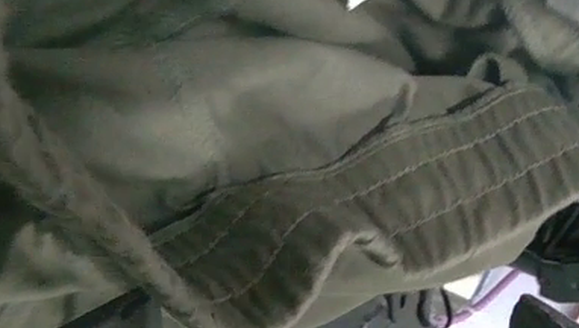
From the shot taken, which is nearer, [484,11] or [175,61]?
[175,61]

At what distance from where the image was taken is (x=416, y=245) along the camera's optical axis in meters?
0.176

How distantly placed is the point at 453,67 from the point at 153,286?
6.23 inches

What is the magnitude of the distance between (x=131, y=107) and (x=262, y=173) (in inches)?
1.73

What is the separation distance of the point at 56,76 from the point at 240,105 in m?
0.051

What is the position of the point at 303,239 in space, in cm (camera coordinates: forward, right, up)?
(15.8, 0.4, -1.8)

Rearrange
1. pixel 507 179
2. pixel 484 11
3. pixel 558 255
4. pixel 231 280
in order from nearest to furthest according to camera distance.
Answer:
pixel 231 280 < pixel 507 179 < pixel 484 11 < pixel 558 255

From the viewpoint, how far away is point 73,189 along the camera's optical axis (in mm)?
119

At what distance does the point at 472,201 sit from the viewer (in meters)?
0.188

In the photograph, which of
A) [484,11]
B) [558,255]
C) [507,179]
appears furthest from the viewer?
[558,255]

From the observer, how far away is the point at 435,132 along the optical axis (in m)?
0.205

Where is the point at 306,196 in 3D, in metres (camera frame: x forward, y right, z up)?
(0.180, 0.005, -0.009)

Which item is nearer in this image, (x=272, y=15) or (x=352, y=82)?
(x=272, y=15)

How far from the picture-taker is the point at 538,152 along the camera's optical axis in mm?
204

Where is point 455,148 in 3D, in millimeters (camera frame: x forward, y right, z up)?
(202, 52, 5)

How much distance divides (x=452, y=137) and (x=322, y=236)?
0.227 feet

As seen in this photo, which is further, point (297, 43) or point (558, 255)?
point (558, 255)

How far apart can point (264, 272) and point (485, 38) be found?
14.0 centimetres

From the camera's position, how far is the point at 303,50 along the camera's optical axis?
0.203 meters

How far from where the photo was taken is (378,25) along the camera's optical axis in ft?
0.759

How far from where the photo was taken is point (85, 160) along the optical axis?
0.163 metres

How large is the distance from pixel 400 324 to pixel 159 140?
277 mm

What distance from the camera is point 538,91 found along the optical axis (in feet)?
0.734
